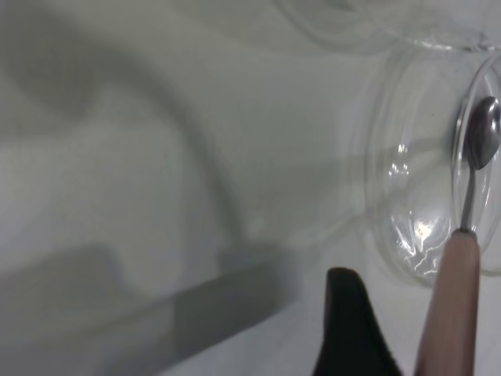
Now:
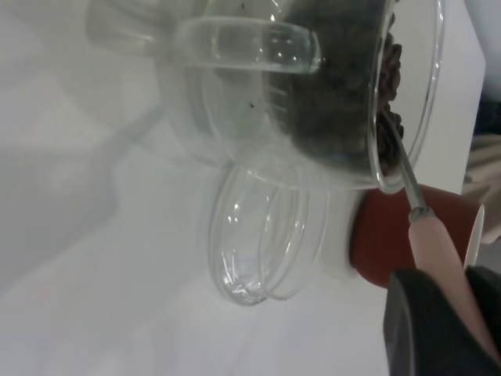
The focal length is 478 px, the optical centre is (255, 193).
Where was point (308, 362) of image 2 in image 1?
out of view
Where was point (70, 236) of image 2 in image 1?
[150, 196]
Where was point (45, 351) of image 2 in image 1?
[156, 365]
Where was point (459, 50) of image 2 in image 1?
out of view
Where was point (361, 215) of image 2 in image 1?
out of view
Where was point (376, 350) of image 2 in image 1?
out of view
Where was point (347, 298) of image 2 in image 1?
out of view
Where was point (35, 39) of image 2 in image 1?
out of view
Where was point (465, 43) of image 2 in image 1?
out of view
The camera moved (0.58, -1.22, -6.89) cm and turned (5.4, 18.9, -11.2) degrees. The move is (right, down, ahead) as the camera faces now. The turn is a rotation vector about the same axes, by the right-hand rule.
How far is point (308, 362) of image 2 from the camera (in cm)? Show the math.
Same point in image 1: out of view, so can't triangulate
Estimated depth ≈ 38.1 cm
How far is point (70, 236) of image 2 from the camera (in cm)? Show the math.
Same point in image 1: (150, 196)
Lens distortion: small
Without the rotation = (150, 196) rotated by (-5.4, -18.9, 11.2) degrees = (-38, 204)
Disparity in x = -38 - 70 = -108 px
Pixels from centre = -38 - 255 = -293 px
Depth = (focal length × move right - pixels from centre × move ahead) / disparity = (478 × 0.58 - (-293) × (-6.89)) / (-108) = (277.24 - 2018.77) / (-108) = -1741.53 / (-108) = 16.1 cm
